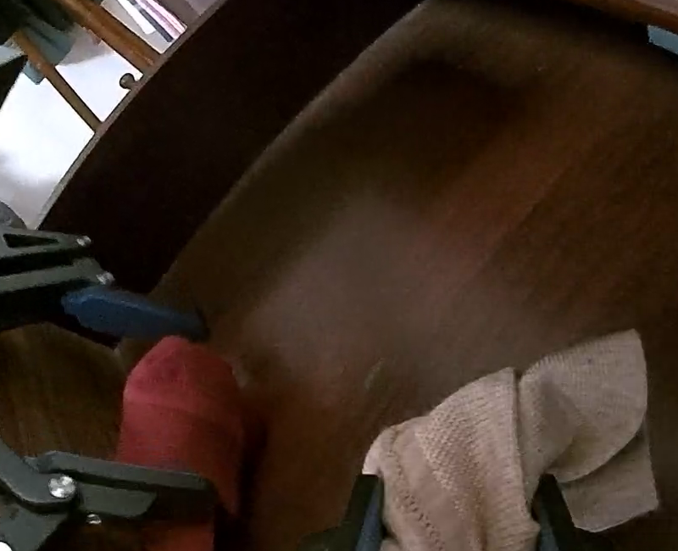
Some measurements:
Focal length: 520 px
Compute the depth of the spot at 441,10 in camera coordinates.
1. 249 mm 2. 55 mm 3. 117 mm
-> 1.
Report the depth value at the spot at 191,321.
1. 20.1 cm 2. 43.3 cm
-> 1.
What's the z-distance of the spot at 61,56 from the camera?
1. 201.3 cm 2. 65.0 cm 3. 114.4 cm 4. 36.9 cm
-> 3.
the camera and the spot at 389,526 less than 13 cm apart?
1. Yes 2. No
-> 1.
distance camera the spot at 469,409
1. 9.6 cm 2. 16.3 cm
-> 1.
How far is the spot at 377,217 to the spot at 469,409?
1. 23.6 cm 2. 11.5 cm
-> 2.
